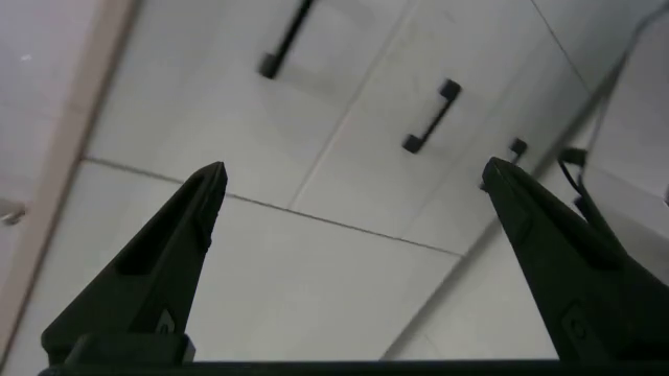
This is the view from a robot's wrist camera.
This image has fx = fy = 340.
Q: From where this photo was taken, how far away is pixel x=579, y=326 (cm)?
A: 8.1 centimetres
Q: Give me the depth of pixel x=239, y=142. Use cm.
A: 34.3 centimetres
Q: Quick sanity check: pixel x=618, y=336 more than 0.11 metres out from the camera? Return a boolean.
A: False
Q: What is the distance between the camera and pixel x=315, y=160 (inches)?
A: 15.2 inches
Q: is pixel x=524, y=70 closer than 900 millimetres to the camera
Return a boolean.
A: True
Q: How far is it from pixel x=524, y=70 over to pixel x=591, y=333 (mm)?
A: 461 millimetres
